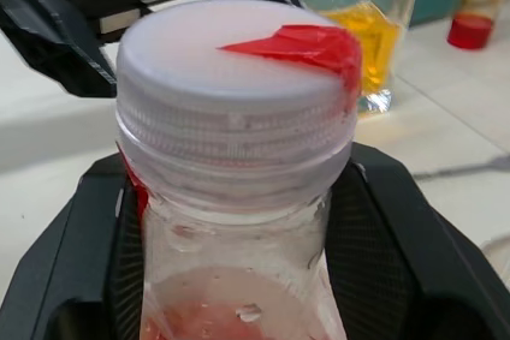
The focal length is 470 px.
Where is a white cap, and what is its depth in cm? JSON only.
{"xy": [226, 131], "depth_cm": 6.2}
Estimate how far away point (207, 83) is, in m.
0.062
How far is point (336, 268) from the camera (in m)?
0.079
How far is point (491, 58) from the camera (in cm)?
46.4
